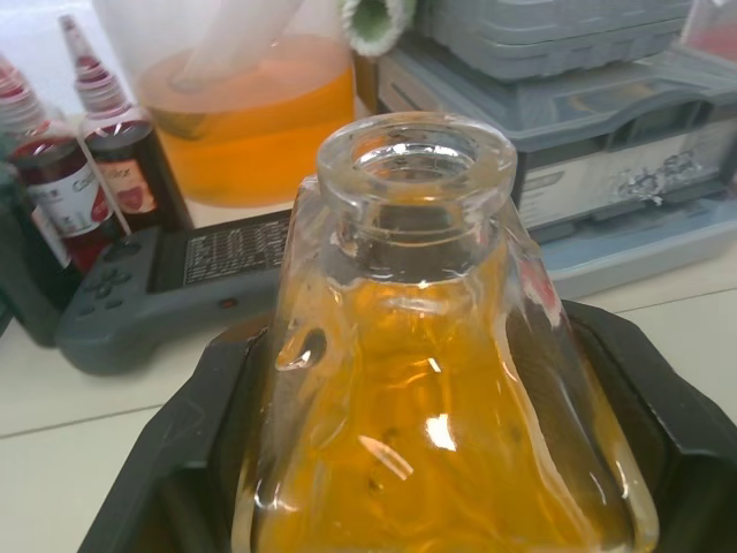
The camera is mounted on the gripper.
Does pixel (562,63) lie farther from the camera than pixel (643,384)? Format: JSON
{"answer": true}
If you stretched a string from the black controller near (162,282) straight to pixel (720,289), how long would it be, in centimeters? Format: JSON
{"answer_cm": 31.1}
Is the distance from the camera to pixel (154,227) smaller than the distance from the camera to pixel (129,324)? Format: JSON
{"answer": false}
Say the depth of the black controller near (162,282). [centimeters] Format: JSON
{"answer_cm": 24.0}
How far does the camera sit from pixel (677,151), in centimeters? Format: JSON
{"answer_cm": 22.0}
Is pixel (39,272) less than 40 centimeters out from the lens? Format: JSON
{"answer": true}
please estimate depth for pixel (720,289)
[centimeters] Format: JSON
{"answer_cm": 25.7}
Distance, pixel (39,272) to pixel (677,151), in centimeters? Format: JSON
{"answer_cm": 32.2}
